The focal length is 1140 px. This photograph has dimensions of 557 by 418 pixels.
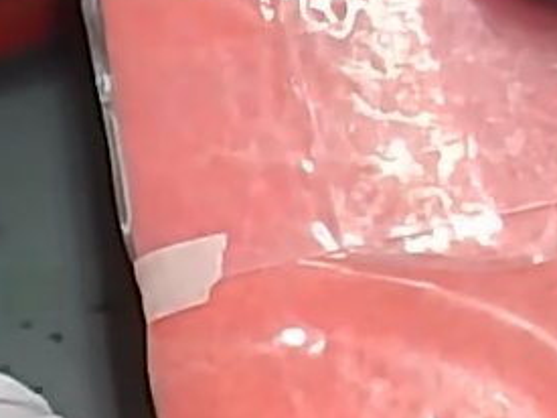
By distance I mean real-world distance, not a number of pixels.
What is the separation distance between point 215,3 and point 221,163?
0.056m

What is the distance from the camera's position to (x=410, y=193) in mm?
289

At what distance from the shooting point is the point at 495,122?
0.981 feet

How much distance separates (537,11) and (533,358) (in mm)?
107

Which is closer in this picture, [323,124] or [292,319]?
[292,319]

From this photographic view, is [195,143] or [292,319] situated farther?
[195,143]

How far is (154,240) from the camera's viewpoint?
29.4 cm

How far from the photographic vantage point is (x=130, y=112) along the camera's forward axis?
1.057 feet

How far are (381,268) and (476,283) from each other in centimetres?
2.4

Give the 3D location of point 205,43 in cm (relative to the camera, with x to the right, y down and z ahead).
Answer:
(-2.0, -4.7, 32.8)

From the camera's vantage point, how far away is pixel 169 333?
10.99 inches

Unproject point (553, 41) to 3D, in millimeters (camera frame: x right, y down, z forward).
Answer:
(76, -46, 311)

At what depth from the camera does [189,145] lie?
0.311 meters

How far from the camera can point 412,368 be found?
263mm

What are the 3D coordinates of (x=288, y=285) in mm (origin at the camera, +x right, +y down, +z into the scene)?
(3, 19, 282)

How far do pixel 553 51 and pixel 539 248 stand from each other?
0.211 feet

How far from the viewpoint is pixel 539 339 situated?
0.857 feet

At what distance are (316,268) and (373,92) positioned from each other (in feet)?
0.188

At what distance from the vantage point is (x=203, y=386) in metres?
0.268

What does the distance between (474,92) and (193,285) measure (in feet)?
0.301
